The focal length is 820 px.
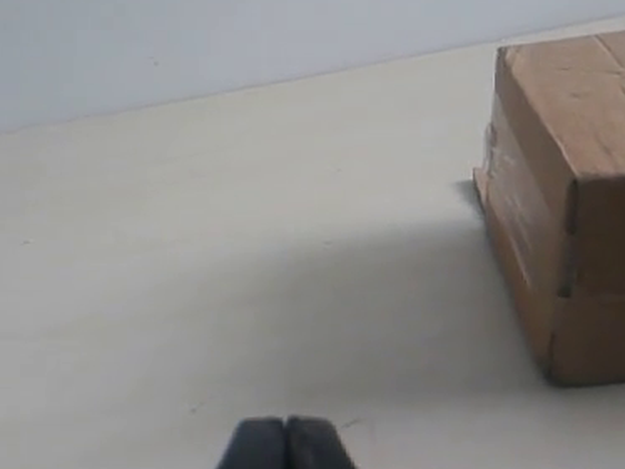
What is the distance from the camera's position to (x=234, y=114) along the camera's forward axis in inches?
24.92

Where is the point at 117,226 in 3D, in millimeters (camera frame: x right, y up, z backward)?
(-122, 5, -512)

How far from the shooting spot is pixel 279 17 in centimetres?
64.3

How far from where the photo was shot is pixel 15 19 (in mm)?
605

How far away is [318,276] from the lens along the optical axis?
44.4 cm

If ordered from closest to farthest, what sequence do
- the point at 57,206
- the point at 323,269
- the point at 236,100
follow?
the point at 323,269, the point at 57,206, the point at 236,100

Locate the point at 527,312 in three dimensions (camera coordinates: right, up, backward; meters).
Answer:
(0.097, -0.036, -0.374)

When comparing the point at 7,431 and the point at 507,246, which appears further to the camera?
the point at 507,246

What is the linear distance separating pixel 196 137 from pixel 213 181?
71 mm

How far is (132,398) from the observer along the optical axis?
1.246 feet

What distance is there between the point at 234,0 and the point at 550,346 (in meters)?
0.39

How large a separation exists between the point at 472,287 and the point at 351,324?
6.6 centimetres

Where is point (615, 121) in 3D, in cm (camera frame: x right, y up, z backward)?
(12.1, 4.5, -33.7)

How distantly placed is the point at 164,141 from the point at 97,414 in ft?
0.91

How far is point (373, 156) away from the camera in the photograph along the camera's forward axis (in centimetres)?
55.1

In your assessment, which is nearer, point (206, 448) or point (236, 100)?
point (206, 448)

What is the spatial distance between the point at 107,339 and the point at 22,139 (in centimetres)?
28.2

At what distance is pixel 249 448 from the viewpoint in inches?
4.04

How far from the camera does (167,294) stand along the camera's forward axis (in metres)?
0.45

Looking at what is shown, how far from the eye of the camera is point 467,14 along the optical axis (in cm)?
67.1

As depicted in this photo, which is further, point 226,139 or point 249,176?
point 226,139

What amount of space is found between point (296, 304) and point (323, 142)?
0.596ft

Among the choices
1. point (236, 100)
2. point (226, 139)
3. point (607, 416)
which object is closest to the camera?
point (607, 416)
